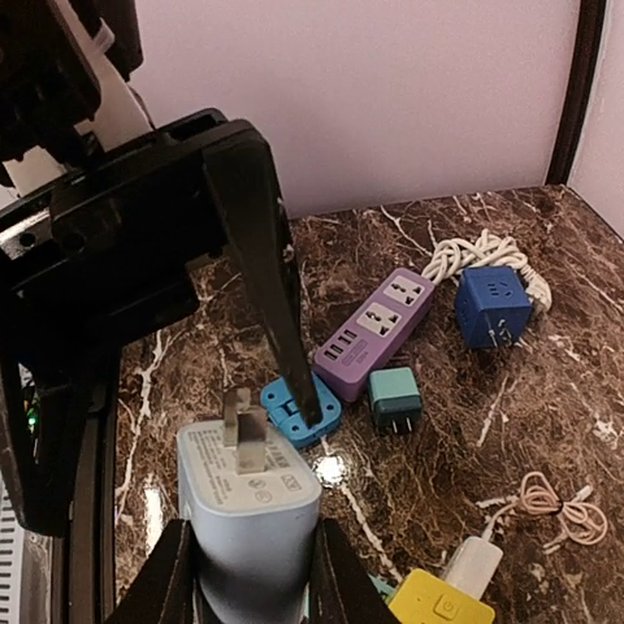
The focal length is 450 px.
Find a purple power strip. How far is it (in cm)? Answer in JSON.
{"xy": [363, 345], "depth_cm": 39.9}
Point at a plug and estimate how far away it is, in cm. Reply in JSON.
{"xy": [493, 308], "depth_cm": 37.2}
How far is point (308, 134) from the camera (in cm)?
56.1
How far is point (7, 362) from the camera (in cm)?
11.0
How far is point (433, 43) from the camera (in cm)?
48.1
